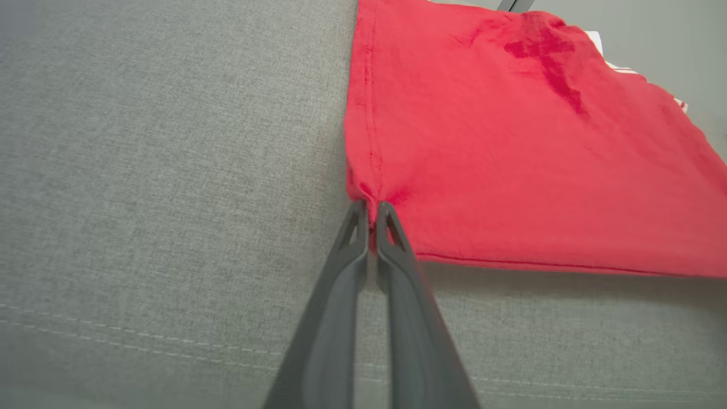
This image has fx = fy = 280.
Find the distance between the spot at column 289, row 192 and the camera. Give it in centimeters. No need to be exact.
15 cm.

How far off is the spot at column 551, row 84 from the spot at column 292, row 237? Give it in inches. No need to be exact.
11 in.

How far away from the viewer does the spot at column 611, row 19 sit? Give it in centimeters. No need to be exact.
66 cm.

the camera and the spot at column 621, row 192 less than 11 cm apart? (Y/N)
N.

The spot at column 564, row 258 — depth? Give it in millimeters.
170 mm.

